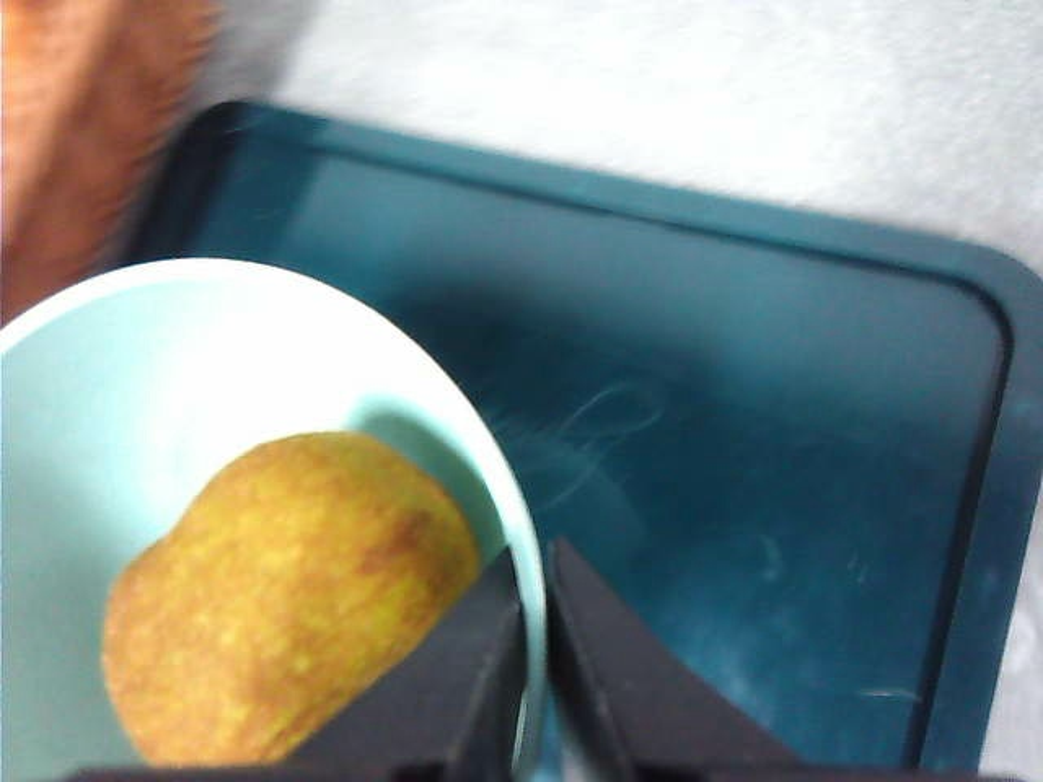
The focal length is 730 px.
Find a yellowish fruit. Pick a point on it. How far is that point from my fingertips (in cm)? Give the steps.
Where the fingertips would meet: at (540, 565), depth ≈ 12.3 cm
Yellowish fruit: at (286, 595), depth ≈ 11.9 cm
Forward = object depth - fingertip depth = 11.9 - 12.3 = -0.4 cm
Right of the fingertips ≈ -4.1 cm
Down from the fingertips ≈ 0.4 cm
Distance = sqrt(forward^2 + right^2 + down^2) = sqrt((-0.4)^2 + (-4.1)^2 + 0.4^2) = 4.1 cm
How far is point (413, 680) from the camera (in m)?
0.080
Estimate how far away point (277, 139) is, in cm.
24.3
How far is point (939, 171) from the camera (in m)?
0.200
